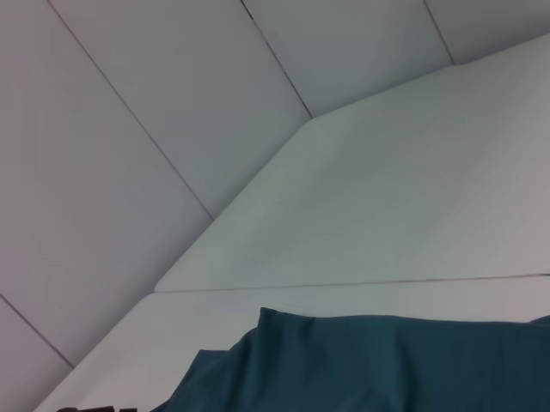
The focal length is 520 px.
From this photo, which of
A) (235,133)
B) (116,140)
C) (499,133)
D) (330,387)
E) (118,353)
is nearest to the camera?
(330,387)

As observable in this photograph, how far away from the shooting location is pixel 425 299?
19.16 inches

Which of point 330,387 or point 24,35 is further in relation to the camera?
point 24,35

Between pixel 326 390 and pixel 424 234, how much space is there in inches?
8.26

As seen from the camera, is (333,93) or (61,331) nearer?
(61,331)

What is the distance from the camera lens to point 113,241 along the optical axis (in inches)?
37.80

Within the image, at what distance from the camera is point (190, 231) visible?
41.75 inches

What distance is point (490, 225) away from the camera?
0.522 meters

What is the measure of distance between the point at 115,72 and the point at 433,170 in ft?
2.041

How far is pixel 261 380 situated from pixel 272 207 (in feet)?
1.454

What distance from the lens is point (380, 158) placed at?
2.711 feet

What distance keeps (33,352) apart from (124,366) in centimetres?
21.3

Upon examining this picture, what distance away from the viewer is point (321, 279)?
623 mm

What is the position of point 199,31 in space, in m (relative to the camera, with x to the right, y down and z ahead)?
(-0.168, -0.370, 1.096)

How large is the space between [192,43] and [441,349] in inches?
33.95

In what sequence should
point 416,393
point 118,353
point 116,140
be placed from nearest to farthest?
point 416,393
point 118,353
point 116,140

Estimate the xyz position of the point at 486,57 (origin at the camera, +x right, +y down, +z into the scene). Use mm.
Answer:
(362, -265, 921)

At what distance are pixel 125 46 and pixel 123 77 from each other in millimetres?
59

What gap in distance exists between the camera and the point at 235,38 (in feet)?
3.782

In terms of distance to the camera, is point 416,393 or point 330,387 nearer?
point 416,393

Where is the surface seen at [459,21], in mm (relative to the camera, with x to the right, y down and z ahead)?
(314, -326, 920)

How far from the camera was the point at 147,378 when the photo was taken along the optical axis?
2.240 ft

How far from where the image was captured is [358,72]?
43.84 inches
